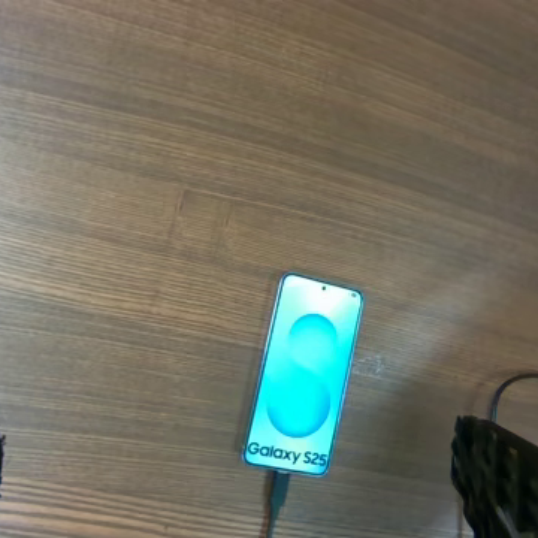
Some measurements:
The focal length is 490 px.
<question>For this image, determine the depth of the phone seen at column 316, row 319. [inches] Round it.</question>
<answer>15 inches.</answer>
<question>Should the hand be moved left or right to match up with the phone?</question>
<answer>Right.</answer>
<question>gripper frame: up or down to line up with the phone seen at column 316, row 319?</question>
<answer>Down.</answer>
